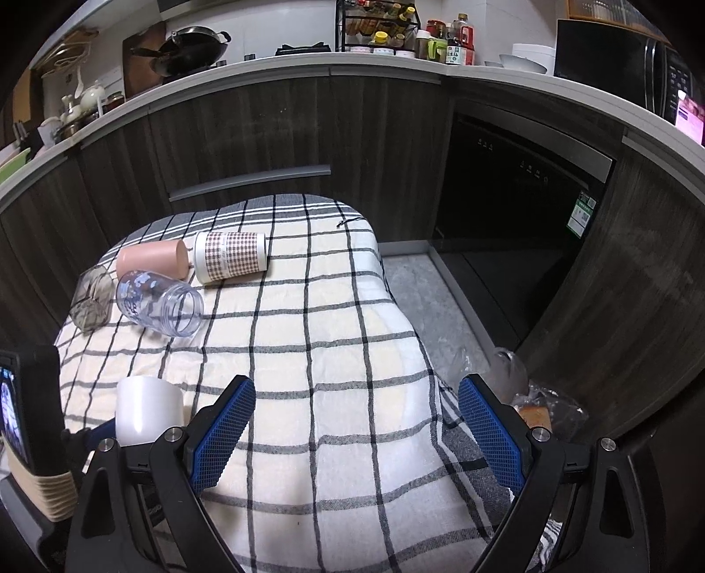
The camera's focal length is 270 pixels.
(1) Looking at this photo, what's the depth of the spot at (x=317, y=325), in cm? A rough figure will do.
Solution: Close to 30 centimeters.
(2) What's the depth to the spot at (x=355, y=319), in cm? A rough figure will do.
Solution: 30 centimeters from the camera.
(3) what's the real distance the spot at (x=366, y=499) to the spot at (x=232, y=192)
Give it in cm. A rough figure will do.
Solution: Estimated: 94 centimeters.
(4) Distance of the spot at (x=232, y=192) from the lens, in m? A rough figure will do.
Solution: Roughly 0.81 meters.
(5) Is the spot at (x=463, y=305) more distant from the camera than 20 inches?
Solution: Yes.
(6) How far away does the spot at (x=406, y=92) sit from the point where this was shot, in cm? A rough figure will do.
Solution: Depth: 67 centimeters.
